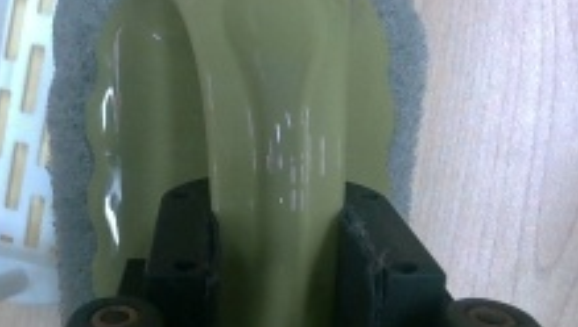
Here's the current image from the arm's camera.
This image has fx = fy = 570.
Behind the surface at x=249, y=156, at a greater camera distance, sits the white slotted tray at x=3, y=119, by 8.7cm.
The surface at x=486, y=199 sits 18.5cm from the camera.
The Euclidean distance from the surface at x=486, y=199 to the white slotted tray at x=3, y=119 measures 15.6cm.
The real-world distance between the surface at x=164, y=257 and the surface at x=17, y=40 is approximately 13.4cm.
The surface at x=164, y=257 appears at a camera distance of 7.8cm.
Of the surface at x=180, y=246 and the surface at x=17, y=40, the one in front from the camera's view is the surface at x=180, y=246.
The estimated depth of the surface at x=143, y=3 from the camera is 10.0cm.
